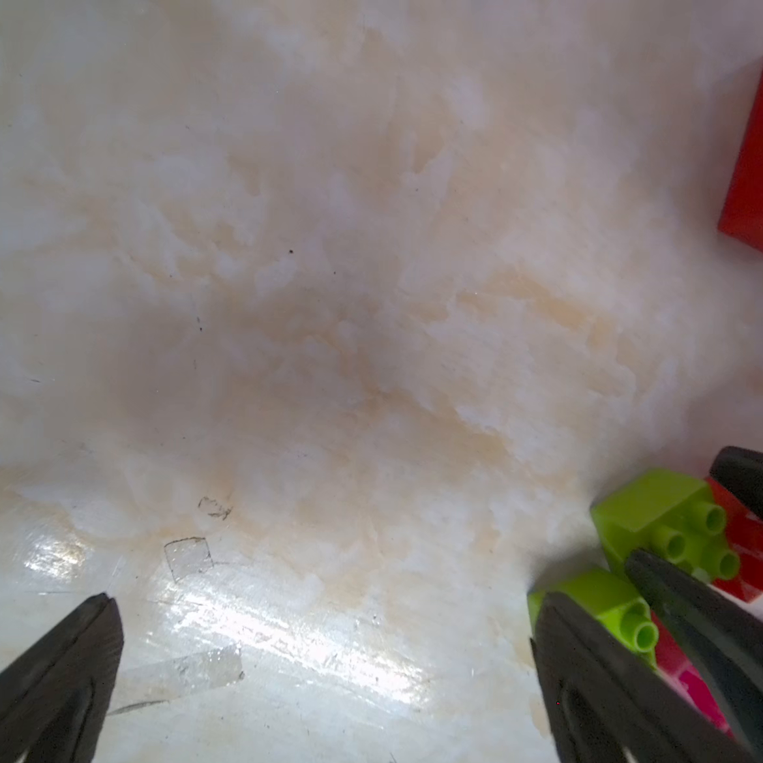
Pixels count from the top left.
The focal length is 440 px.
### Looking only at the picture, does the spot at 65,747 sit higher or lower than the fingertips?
lower

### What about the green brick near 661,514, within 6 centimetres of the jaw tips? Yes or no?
no

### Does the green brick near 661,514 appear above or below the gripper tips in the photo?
above

